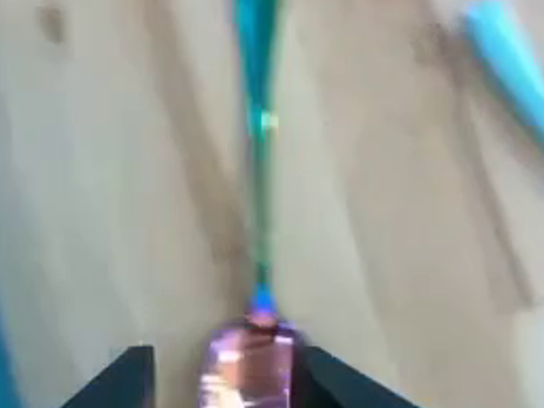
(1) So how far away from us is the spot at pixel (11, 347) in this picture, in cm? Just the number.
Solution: 23.8
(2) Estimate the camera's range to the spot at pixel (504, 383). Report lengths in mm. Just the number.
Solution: 259
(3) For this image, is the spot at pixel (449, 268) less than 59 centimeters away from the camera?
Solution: yes
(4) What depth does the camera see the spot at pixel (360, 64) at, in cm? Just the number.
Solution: 28.3
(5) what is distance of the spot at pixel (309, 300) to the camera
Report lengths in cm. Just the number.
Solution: 25.7
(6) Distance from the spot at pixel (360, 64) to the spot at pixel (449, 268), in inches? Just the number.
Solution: 3.4
